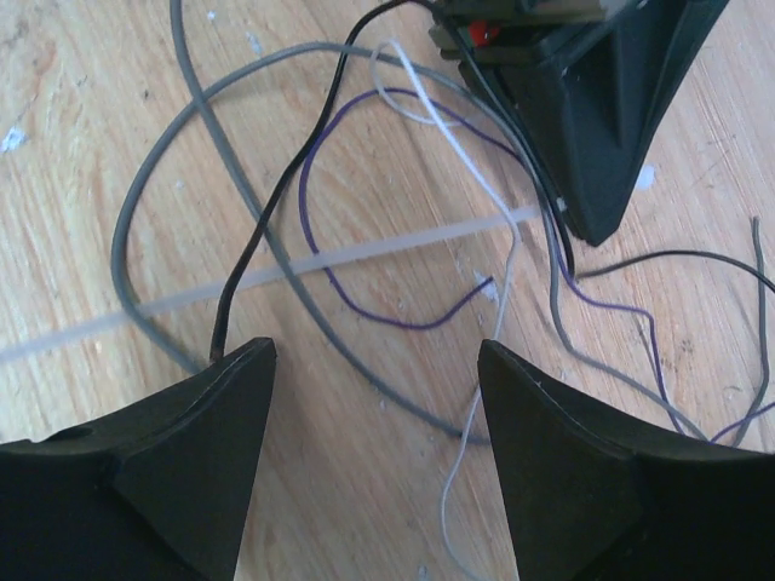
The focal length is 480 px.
Could you work out how far sideways the hand needs to shift to line up with the pale translucent strip?
left 0.4 cm
I want to know how far the pale translucent strip is from the camera.
approx. 17.8 cm
